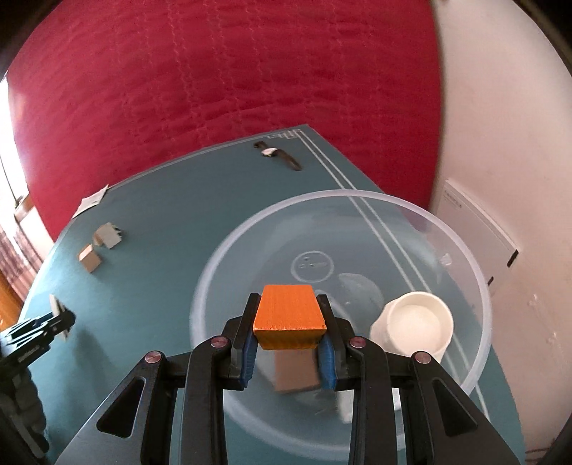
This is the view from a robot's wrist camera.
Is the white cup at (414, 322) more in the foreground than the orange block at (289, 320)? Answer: No.
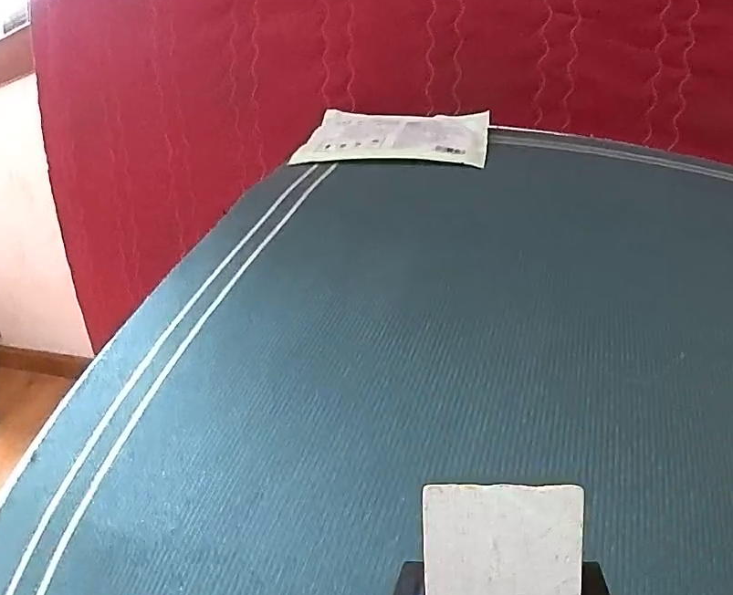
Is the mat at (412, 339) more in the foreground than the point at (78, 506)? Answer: No.
